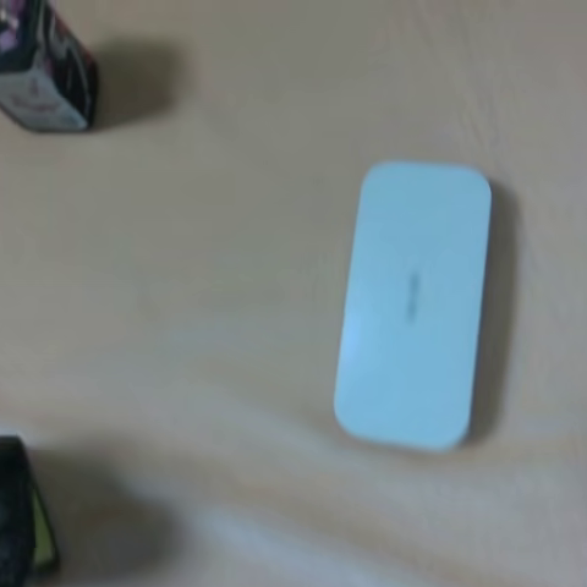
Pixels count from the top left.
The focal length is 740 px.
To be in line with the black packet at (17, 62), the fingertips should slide 12.1 centimeters left.
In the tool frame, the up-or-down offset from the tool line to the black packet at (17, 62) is 3.9 centimeters up.
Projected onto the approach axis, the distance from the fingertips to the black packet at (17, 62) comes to 26.7 centimeters.
